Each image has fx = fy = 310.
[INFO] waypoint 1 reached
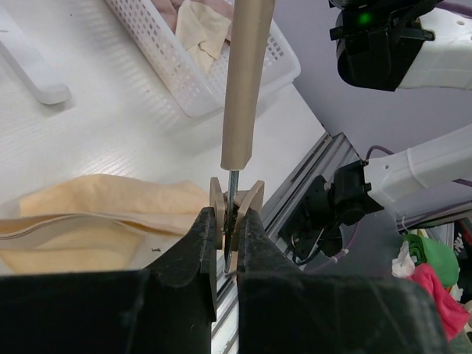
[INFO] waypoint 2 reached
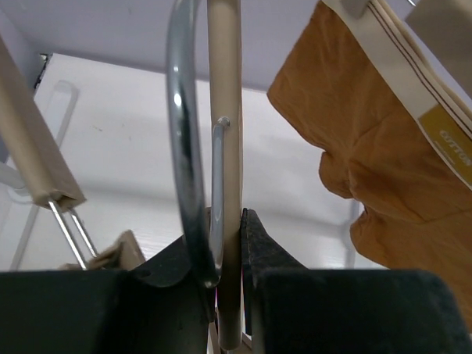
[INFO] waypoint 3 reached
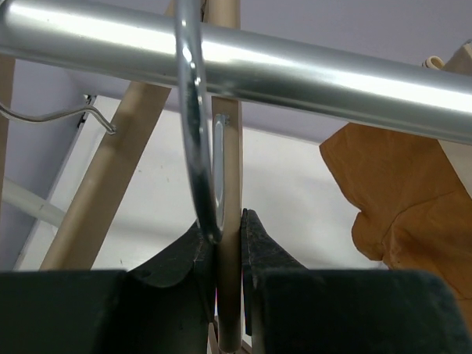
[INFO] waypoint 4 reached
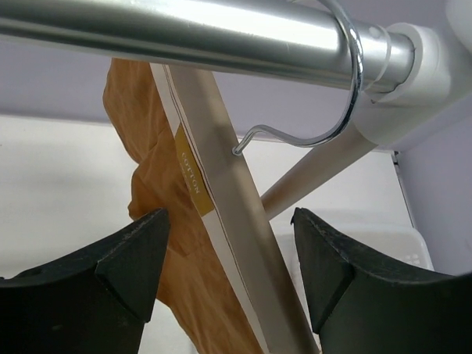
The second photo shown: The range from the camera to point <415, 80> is 0.19 meters.
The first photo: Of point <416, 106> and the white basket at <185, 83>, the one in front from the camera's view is the white basket at <185, 83>.
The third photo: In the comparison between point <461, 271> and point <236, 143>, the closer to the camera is point <236, 143>.
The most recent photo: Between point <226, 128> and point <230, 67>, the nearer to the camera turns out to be point <230, 67>.
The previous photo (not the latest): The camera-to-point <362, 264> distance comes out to 0.52 meters.
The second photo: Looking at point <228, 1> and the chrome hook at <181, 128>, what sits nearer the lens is the chrome hook at <181, 128>.
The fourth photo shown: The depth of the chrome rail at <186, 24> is 0.07 meters.
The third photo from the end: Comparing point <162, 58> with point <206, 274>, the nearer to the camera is point <206, 274>.
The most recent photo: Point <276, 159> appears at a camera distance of 0.62 meters.
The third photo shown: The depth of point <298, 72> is 0.09 meters.
